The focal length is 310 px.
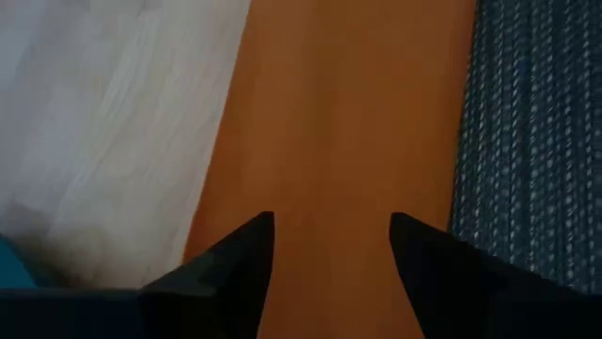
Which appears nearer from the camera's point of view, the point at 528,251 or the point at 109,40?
the point at 528,251

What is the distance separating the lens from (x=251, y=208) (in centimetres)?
16.1

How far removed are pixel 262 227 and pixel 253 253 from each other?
0.013m

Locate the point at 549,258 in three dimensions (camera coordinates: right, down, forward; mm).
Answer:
(107, 37, 130)

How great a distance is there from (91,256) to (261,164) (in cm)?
11.3

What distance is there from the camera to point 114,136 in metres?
0.191

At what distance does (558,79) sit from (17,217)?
31.6 cm

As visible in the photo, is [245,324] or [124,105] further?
[124,105]

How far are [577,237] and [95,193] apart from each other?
251 mm

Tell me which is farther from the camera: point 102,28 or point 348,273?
point 102,28

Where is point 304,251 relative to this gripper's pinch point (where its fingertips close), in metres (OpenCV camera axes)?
(-0.010, 0.020, 0.040)

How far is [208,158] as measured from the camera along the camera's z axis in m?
0.174

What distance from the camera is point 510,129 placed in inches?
5.71

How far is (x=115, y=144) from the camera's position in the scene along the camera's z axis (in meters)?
0.189

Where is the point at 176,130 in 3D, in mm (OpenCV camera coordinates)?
(-77, -25, 183)

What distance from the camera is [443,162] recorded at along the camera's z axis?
14.8 cm

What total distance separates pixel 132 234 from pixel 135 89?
0.092 m

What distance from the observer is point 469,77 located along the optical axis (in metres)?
0.154

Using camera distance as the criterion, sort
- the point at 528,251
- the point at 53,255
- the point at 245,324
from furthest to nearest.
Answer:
1. the point at 53,255
2. the point at 528,251
3. the point at 245,324

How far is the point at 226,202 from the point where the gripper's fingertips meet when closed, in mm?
76

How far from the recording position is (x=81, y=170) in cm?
19.0

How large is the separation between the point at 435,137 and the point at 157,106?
0.537 feet

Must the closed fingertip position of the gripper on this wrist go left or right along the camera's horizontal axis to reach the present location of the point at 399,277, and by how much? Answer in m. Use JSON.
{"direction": "right", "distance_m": 0.034}

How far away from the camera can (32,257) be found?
182 mm

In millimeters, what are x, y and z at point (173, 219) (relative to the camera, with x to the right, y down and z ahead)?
(-73, 26, 170)

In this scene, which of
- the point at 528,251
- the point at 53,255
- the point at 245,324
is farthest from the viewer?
the point at 53,255

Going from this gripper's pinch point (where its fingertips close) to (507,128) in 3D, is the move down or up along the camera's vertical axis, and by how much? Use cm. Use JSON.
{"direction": "up", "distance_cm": 4.0}
